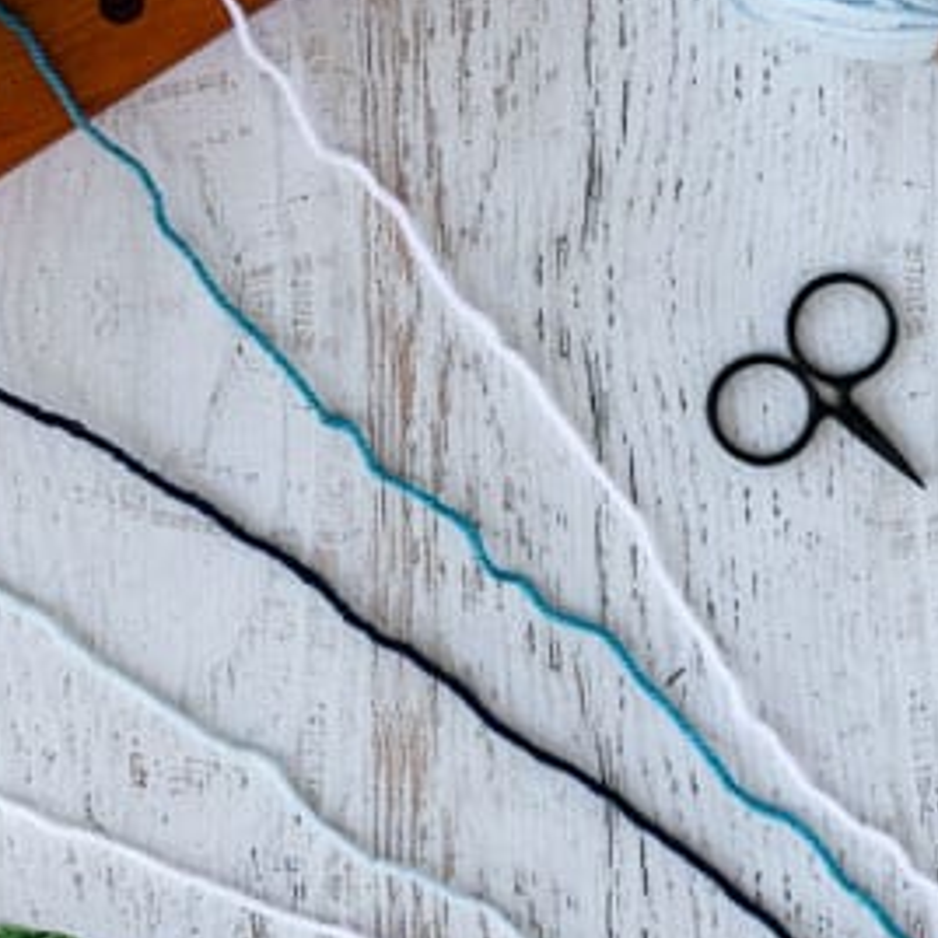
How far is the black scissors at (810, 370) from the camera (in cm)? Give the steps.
Opposite edges: (704, 389), (925, 485)
Real span across the line of sight ~ 8.3 cm
Span in the image = sqrt((925 - 704)**2 + (485 - 389)**2) = 241 px
Focal length ~ 2490 px
Distance from the camera = focal length * real span / span in the image = 2490 * 8.3 / 241 = 85.8 cm
